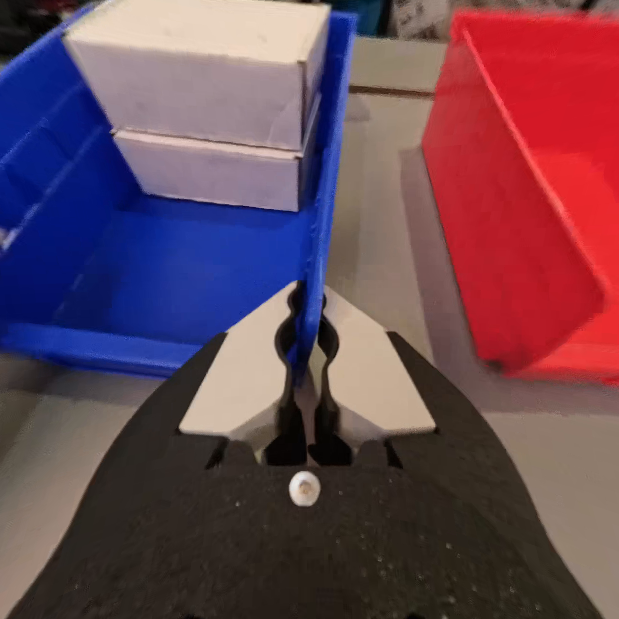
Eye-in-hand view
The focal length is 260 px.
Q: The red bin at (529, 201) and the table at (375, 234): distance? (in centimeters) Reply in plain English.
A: distance from the red bin at (529, 201) to the table at (375, 234) is roughly 12.1 cm
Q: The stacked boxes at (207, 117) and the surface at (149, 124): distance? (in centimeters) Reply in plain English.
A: distance from the stacked boxes at (207, 117) to the surface at (149, 124) is roughly 4.9 cm
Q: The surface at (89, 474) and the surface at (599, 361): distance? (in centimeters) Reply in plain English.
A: distance from the surface at (89, 474) to the surface at (599, 361) is roughly 29.8 cm
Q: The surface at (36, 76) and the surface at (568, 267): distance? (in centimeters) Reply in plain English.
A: distance from the surface at (36, 76) to the surface at (568, 267) is roughly 33.2 cm
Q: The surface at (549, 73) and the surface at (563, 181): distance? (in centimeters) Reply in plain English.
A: distance from the surface at (549, 73) to the surface at (563, 181) is roughly 10.3 cm
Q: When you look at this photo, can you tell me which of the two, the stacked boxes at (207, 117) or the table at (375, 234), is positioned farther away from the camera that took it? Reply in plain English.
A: Looking at the stacked boxes at (207, 117) and the table at (375, 234), the one further back is the table.
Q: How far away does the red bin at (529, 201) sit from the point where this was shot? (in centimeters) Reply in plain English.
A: The range from the camera to the red bin at (529, 201) is 13.7 cm.
